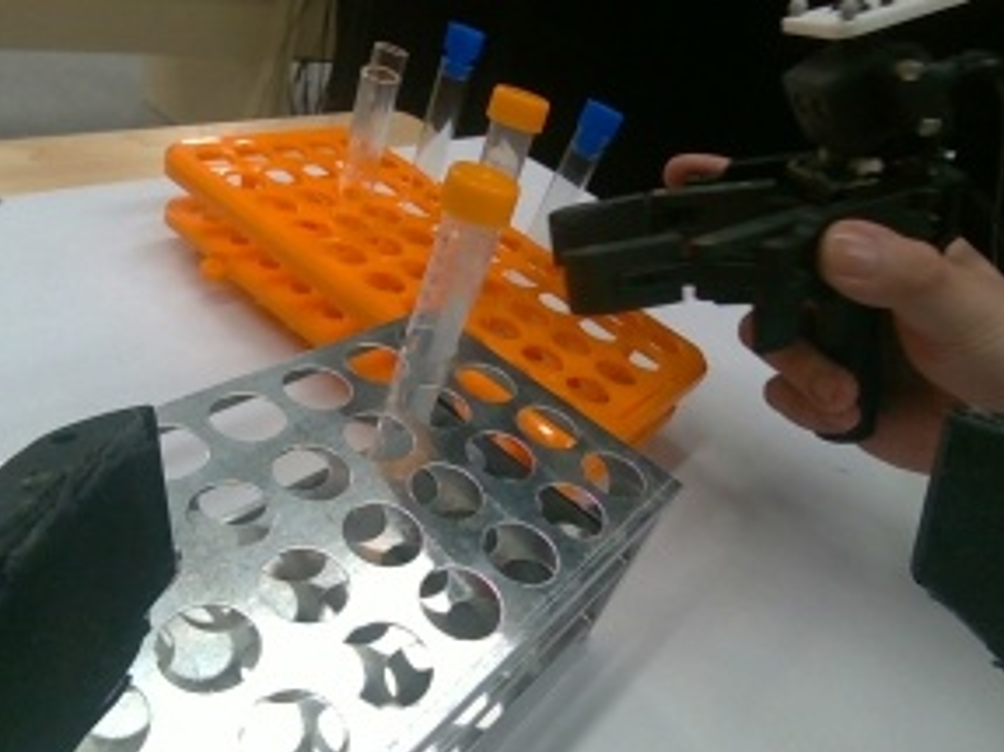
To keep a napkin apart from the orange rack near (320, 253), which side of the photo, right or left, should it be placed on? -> right
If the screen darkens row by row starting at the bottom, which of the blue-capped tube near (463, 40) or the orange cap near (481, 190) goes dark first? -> the orange cap
